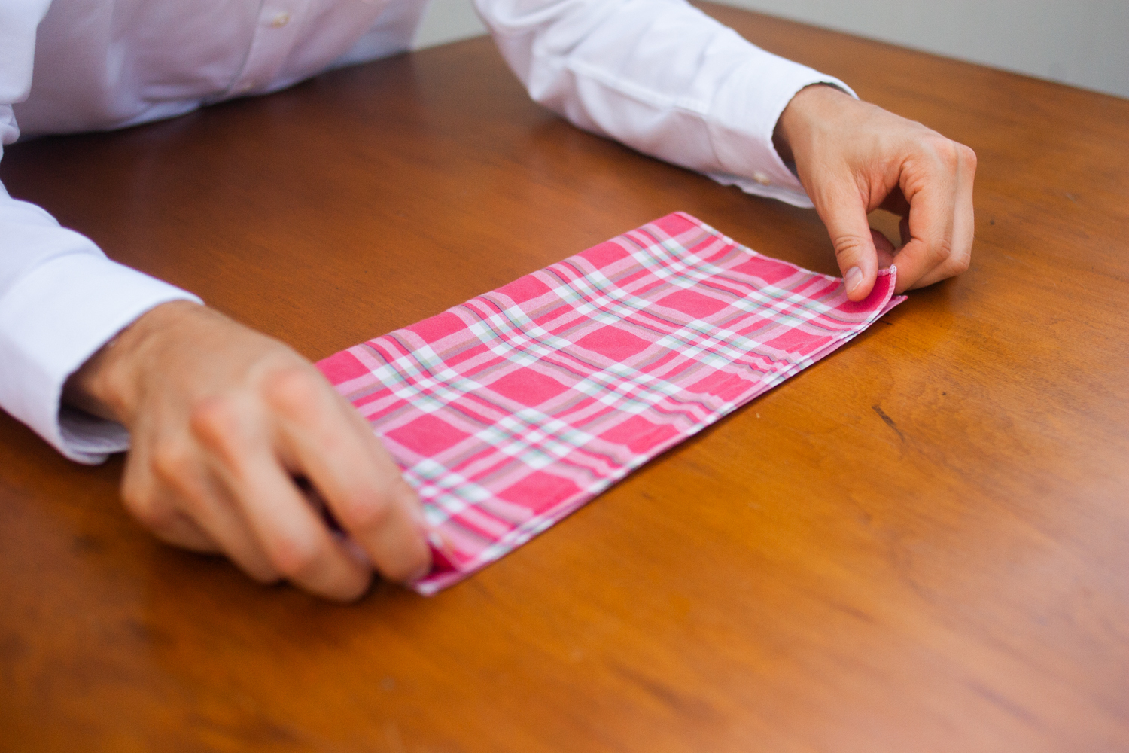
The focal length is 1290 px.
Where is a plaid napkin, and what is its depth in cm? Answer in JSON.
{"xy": [584, 375], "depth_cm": 66.1}
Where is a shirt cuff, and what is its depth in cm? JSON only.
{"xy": [758, 124], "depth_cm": 87.2}
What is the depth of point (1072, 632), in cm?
53.1
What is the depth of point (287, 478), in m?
0.531
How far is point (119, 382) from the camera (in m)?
0.585
